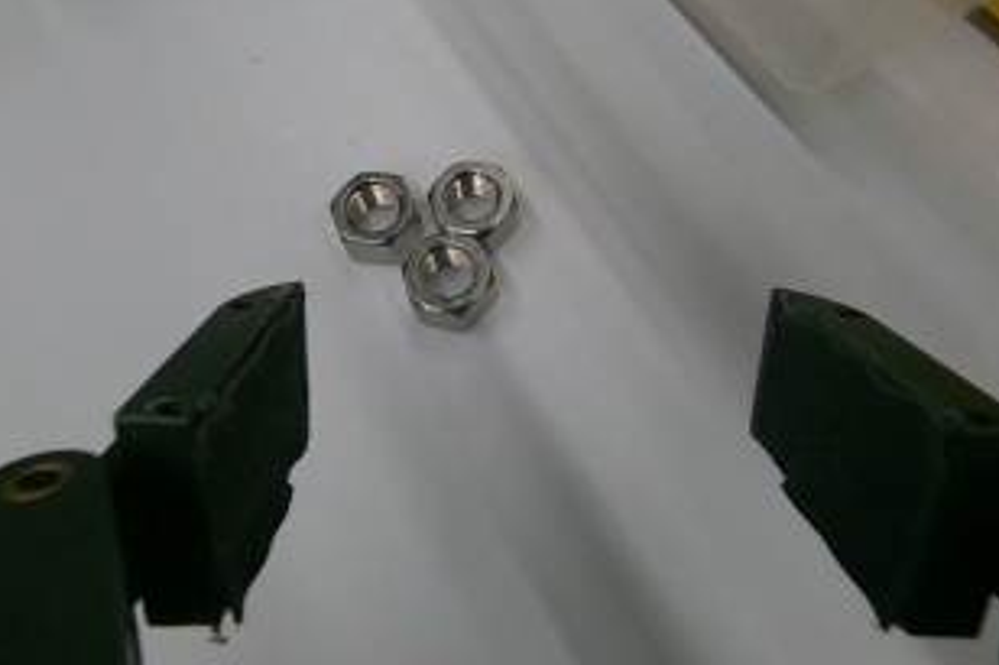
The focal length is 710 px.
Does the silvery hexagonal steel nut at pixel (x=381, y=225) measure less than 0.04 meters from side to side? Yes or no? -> yes
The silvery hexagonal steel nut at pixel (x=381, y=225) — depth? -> Maybe 19.1 centimeters.
